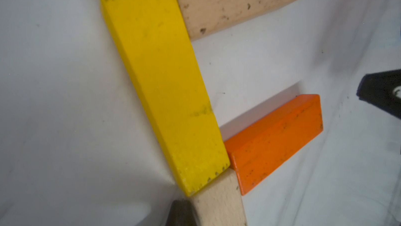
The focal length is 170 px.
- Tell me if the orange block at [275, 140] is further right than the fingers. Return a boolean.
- true
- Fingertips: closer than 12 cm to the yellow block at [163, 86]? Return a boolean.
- true
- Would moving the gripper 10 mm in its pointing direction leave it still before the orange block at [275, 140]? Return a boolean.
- true
